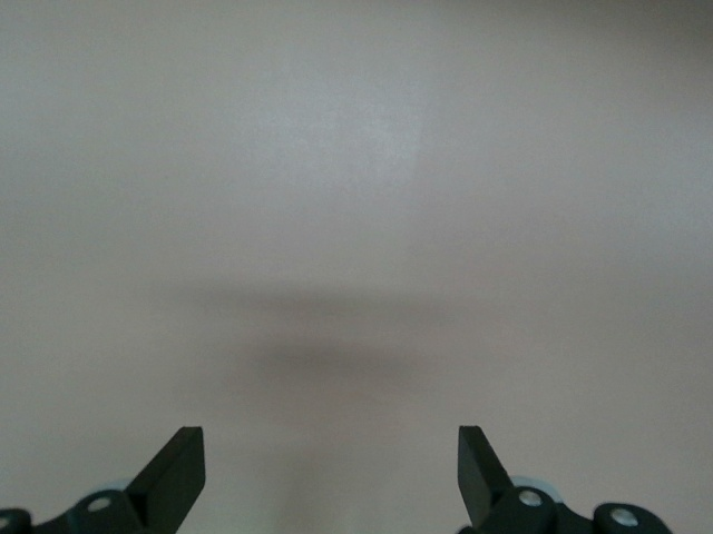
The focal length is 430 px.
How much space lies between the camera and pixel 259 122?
0.531 metres

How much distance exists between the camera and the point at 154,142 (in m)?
0.531

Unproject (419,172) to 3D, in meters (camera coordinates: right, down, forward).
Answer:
(0.075, -0.125, 0.547)

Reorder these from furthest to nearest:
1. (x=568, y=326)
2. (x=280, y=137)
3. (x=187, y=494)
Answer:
(x=568, y=326), (x=280, y=137), (x=187, y=494)

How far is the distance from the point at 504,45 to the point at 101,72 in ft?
1.597

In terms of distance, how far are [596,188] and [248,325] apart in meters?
0.490

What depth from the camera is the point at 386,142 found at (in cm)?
54.0

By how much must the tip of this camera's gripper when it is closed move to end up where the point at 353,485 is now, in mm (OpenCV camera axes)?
(1, 248, 458)

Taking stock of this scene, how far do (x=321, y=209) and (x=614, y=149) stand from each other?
0.383 meters

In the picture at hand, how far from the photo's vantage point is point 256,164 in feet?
1.772

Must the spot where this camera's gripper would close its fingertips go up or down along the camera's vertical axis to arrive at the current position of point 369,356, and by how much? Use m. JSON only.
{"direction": "down", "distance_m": 0.053}

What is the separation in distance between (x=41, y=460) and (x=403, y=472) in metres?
0.510

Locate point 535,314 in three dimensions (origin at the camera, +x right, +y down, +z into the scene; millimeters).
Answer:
(238, 58, 584)

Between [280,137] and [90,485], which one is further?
[90,485]

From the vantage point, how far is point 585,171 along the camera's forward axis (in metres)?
0.553

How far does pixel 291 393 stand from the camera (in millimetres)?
595

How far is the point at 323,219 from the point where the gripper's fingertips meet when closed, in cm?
41.3

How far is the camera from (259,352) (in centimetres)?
58.4

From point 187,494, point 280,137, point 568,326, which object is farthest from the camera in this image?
point 568,326

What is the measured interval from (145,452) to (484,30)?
71.2 cm

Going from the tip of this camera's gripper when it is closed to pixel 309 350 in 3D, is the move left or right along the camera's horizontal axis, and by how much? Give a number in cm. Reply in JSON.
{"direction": "left", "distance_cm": 5.9}

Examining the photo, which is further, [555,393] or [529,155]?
[555,393]

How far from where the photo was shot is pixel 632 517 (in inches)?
3.68

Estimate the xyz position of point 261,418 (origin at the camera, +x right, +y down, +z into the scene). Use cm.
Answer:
(-13.8, 20.5, 60.0)

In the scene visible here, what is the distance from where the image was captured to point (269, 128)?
0.532 metres

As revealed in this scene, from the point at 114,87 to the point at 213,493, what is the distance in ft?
1.835

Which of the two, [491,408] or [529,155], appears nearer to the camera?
[529,155]
